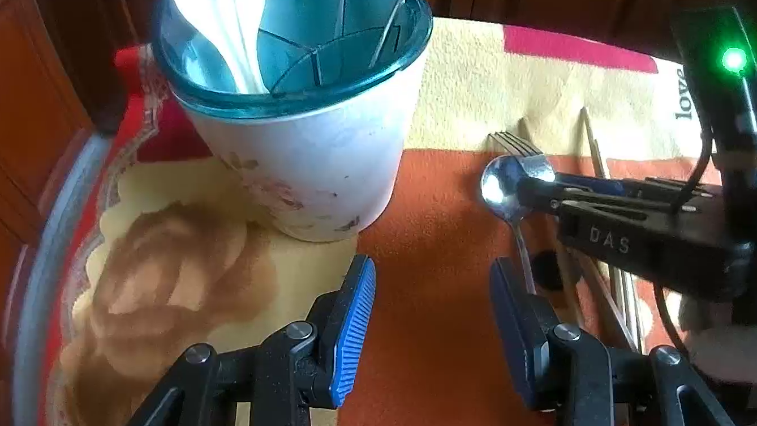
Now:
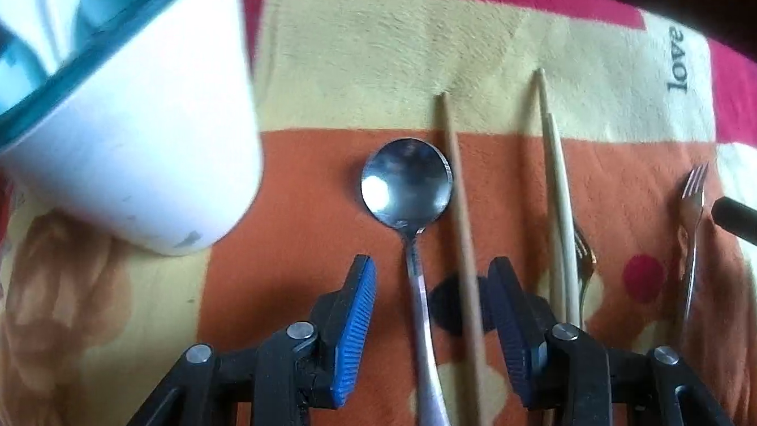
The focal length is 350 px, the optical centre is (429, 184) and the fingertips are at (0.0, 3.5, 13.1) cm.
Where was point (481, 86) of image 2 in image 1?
[545, 121]
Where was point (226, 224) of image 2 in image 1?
[373, 216]
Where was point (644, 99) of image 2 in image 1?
[660, 127]
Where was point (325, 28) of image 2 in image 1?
[434, 74]
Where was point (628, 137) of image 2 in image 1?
[650, 156]
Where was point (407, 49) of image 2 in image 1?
[493, 93]
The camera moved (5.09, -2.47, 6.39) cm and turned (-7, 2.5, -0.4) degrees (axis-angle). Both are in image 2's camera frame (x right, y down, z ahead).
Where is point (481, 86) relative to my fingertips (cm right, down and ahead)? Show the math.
Match in image 1: (545, 121)
Lens distortion: too large to triangulate
Depth ~ 19.4 cm
Right of the camera ~ 3.0 cm
Down from the camera ~ -5.6 cm
Offset = (right, down, depth) - fingertips = (3.0, -5.6, 19.4) - (0.0, 3.5, 13.1) = (3.0, -9.1, 6.3) cm
Between the fingers? no
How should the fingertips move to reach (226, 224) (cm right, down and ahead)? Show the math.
Match in image 1: (373, 216)
Lens distortion: too large to triangulate
Depth ~ 13.9 cm
Right of the camera ~ -9.2 cm
Down from the camera ~ 1.8 cm
Offset = (right, down, depth) - fingertips = (-9.2, 1.8, 13.9) - (0.0, 3.5, 13.1) = (-9.2, -1.7, 0.8) cm
Between the fingers? no
